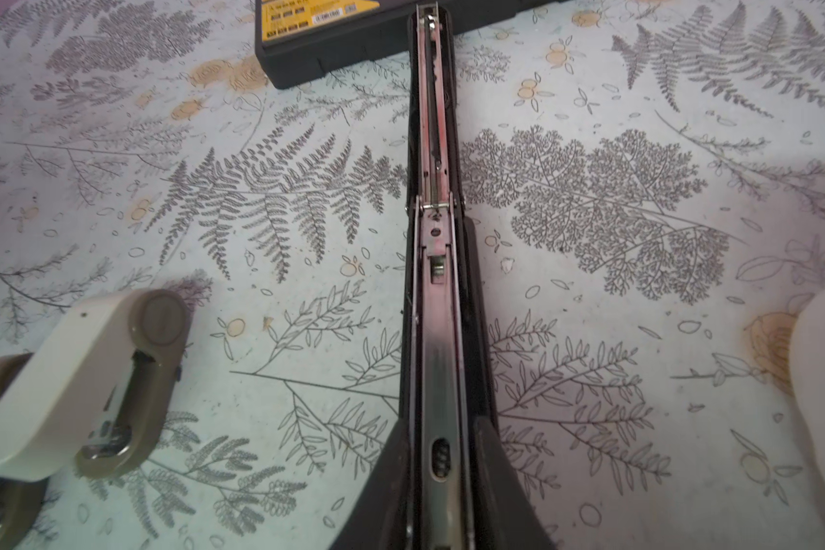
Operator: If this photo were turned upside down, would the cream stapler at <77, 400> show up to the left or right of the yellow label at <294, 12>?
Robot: right
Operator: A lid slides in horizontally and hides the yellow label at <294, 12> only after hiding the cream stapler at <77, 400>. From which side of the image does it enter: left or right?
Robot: left
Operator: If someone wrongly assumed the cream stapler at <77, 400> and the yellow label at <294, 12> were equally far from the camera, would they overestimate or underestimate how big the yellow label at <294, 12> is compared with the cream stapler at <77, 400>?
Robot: underestimate
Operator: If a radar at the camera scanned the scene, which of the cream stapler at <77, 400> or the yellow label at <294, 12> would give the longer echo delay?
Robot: the yellow label
